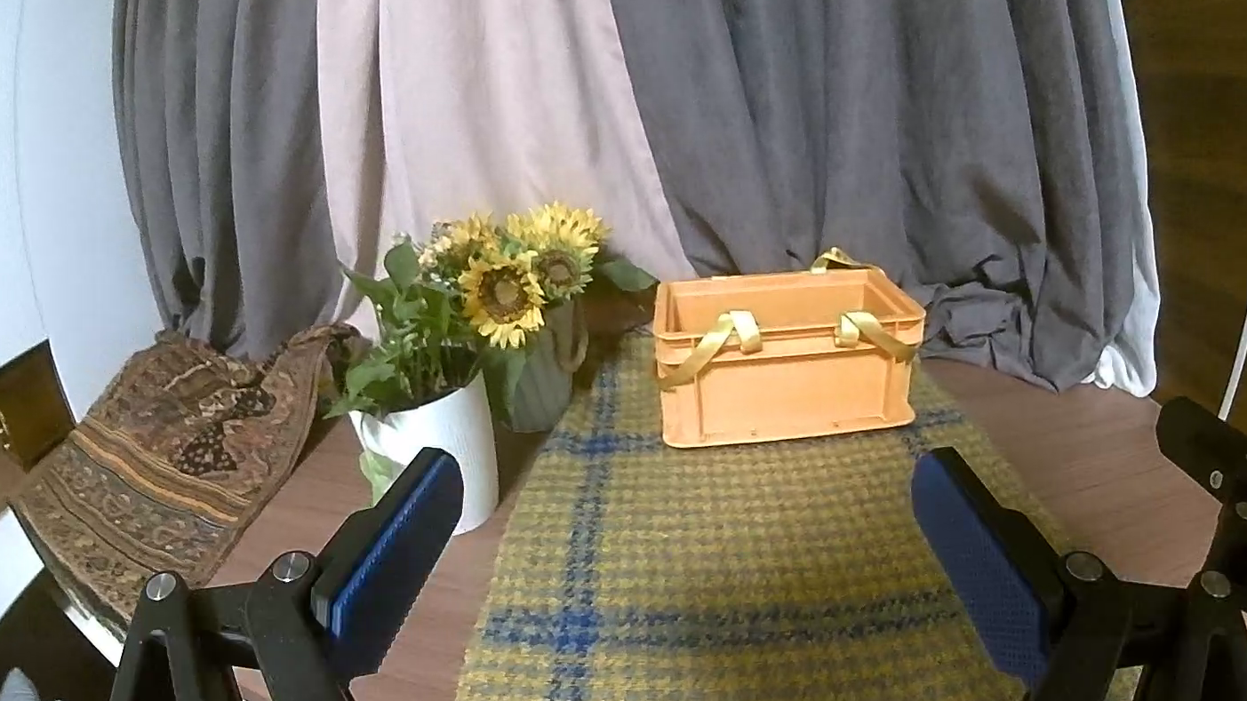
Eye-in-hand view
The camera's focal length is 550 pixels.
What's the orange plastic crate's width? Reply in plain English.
The real-world width of the orange plastic crate is close to 282 mm.
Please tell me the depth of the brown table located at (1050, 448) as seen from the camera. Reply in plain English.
Relative to the camera, the brown table sits at a depth of 505 mm.
